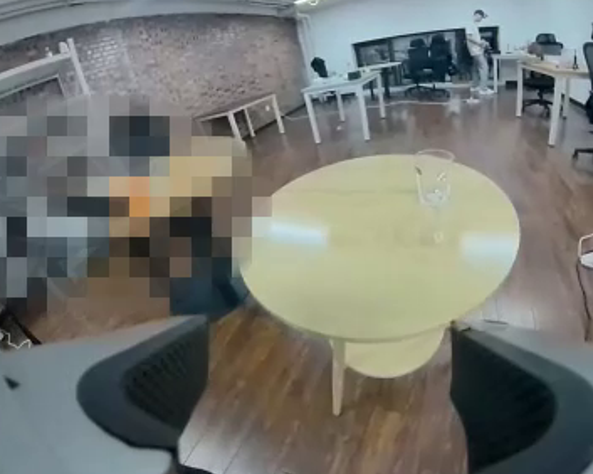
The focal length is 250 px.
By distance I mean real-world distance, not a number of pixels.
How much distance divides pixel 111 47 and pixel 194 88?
53.49 inches

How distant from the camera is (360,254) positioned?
17.11 inches

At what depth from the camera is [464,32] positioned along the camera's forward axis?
3.507 meters

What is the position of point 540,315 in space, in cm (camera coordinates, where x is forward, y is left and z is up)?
(79.8, -101.3, -38.0)

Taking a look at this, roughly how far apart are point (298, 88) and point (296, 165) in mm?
4115

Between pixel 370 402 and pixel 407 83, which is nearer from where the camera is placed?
pixel 370 402

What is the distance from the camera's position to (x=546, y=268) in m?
0.927

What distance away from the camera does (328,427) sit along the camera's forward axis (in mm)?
815

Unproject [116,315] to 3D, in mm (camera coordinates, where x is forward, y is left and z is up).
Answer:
(1561, 1217, -559)

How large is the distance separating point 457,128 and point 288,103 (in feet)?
13.559

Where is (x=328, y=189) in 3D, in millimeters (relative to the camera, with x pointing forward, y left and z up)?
(654, -83, 125)

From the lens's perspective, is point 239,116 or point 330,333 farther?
point 239,116

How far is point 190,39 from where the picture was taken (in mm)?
3119

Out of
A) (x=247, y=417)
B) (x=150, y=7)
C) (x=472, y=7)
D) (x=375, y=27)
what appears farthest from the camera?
(x=375, y=27)

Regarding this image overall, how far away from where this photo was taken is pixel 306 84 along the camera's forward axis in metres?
6.047

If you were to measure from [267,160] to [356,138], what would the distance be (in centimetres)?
119.9

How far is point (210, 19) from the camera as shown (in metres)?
3.293

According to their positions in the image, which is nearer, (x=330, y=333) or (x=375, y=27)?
(x=330, y=333)

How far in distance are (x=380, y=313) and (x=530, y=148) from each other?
2.707 meters

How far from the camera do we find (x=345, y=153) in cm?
272.3

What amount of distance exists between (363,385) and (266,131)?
455.4 centimetres

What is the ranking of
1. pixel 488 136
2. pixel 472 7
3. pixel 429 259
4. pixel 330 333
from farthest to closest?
1. pixel 472 7
2. pixel 488 136
3. pixel 429 259
4. pixel 330 333

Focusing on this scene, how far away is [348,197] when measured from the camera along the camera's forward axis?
59.4 centimetres
